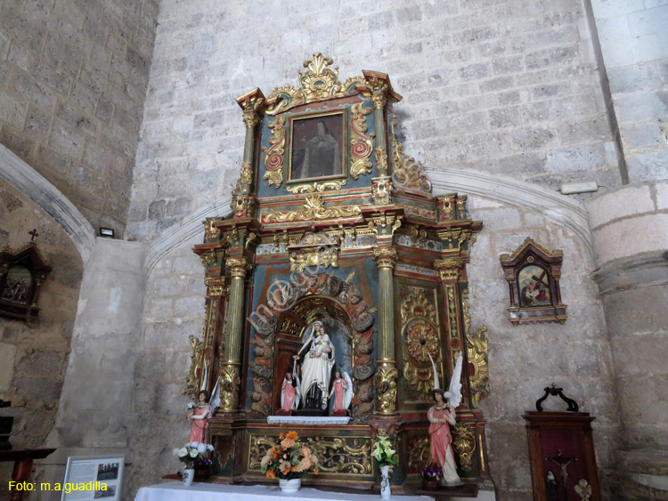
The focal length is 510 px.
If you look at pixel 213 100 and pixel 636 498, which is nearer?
pixel 636 498

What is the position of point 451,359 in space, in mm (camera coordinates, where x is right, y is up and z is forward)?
(1190, -1104, 5180)

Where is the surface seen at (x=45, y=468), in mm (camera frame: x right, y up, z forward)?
(-3197, -2421, 5656)

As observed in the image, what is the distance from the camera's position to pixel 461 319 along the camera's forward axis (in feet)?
17.6

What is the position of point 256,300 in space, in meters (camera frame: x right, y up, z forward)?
(-0.84, -0.54, 5.55)

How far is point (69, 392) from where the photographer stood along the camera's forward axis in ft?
19.6

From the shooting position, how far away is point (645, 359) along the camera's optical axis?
14.6 feet

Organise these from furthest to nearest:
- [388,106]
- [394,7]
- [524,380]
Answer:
[394,7] → [388,106] → [524,380]

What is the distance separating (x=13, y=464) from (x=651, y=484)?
594 centimetres

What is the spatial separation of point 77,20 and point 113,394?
16.4 feet

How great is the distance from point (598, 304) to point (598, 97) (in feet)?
8.08

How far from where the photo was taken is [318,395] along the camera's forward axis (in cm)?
524

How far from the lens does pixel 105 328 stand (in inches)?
250

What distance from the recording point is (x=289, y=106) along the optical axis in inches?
249

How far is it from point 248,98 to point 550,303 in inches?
165

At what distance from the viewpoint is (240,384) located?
5.28 m

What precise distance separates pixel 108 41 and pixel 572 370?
7392mm

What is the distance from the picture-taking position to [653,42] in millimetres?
5289

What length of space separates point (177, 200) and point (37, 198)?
1787 mm

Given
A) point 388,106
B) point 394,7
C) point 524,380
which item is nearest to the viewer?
point 524,380

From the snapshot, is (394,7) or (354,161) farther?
(394,7)

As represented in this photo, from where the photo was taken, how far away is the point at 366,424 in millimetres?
4773

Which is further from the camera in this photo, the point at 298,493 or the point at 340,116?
the point at 340,116
